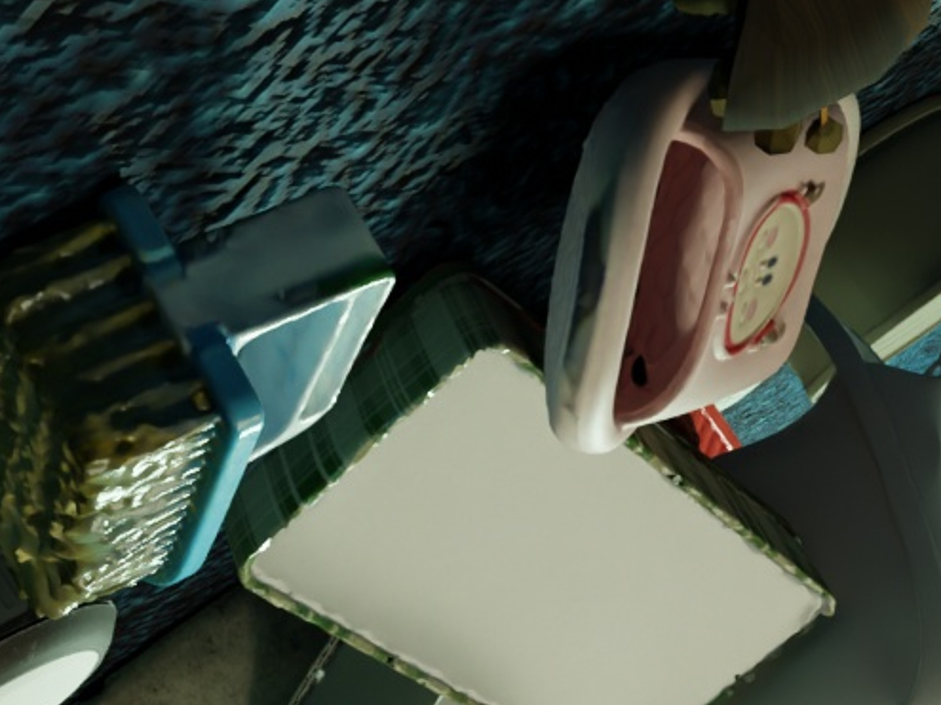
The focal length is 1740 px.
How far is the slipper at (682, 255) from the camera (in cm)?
50.3
